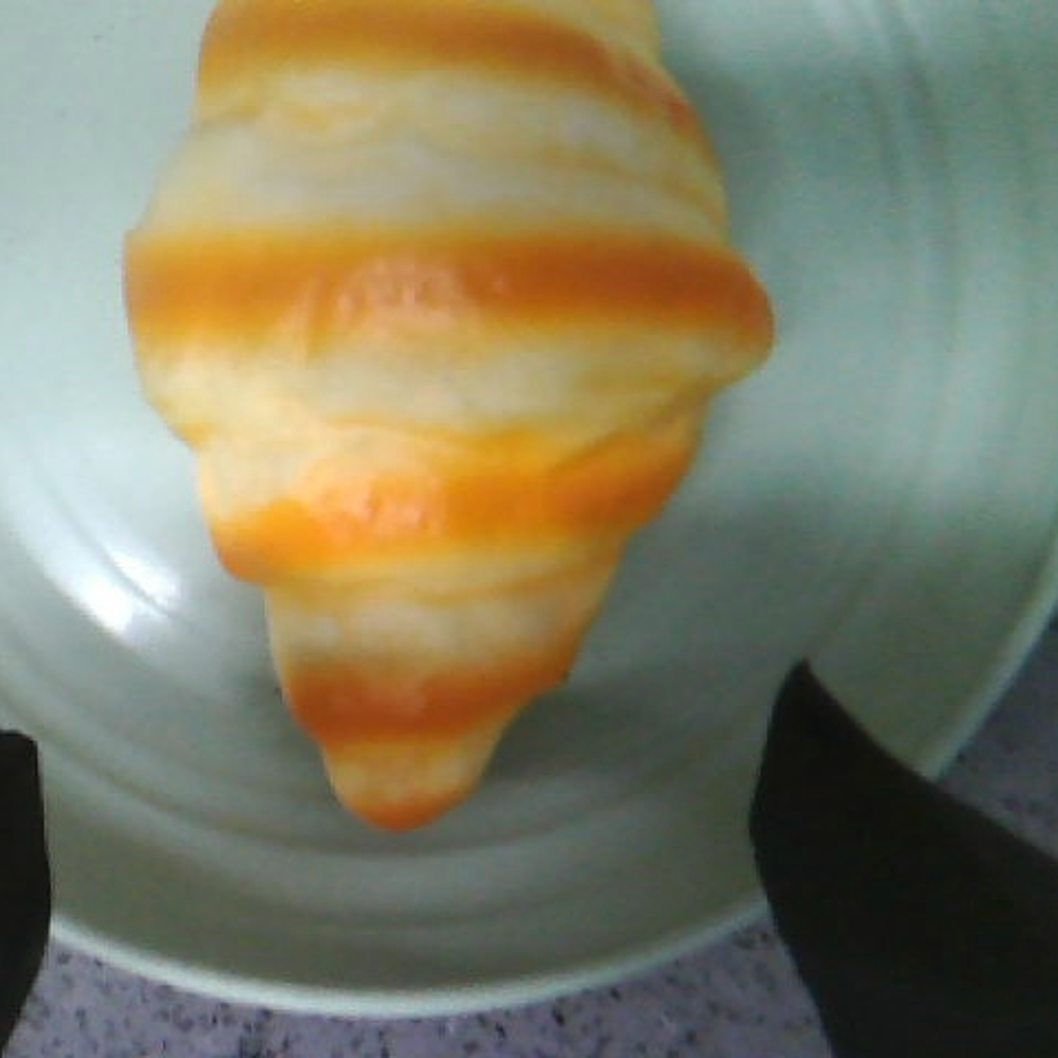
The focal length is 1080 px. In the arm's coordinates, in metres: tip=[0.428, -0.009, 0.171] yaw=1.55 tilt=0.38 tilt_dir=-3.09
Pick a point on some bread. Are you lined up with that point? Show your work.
Bread: pixel (446, 307)
Where the gripper would land: (403, 755)
Offset right in the picture ≈ 0.007 m
Offset up in the picture ≈ 0.054 m
Picture right, in the arm's axes = (cos(yaw), sin(yaw)) = (cos(1.55), sin(1.55)) = (0.021, 1.000)
Picture up, in the arm's axes = (-sin(yaw), cos(yaw)) = (-1.000, 0.021)
Move = offset right · picture right + offset up · picture up = 0.007 · (0.021, 1.000) + 0.054 · (-1.000, 0.021) = (-0.054, 0.008) m
Goal = tip + move = (0.428, -0.009) + (-0.054, 0.008) = (0.374, -0.001) m
Length of the move = √((-0.054)² + 0.008²) = 0.055 m
Lined up (within 0.02 m)? 0.055 ≥ 0.02, so no
